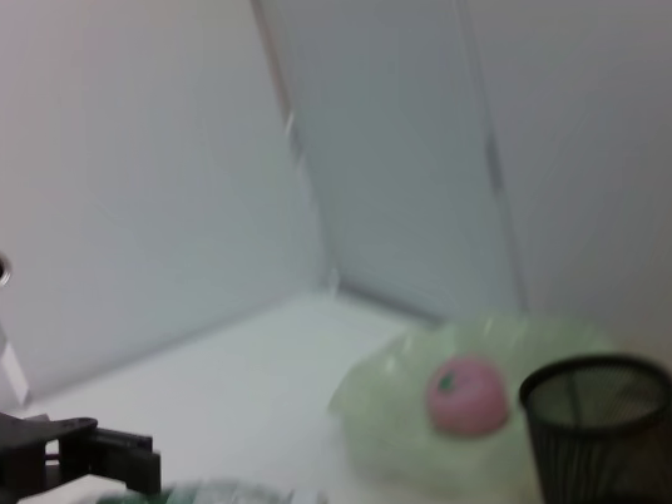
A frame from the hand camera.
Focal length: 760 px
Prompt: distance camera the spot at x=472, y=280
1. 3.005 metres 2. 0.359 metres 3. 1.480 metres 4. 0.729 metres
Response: 4

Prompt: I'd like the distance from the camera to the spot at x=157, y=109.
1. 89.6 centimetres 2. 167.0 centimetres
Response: 1

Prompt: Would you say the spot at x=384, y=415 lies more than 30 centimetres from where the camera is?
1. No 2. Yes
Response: 2

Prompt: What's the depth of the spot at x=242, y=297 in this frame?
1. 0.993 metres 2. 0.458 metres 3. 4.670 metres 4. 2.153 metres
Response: 1

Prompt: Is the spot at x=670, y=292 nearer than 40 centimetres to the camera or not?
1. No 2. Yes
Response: 1

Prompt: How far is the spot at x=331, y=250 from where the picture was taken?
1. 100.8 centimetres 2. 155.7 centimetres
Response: 1

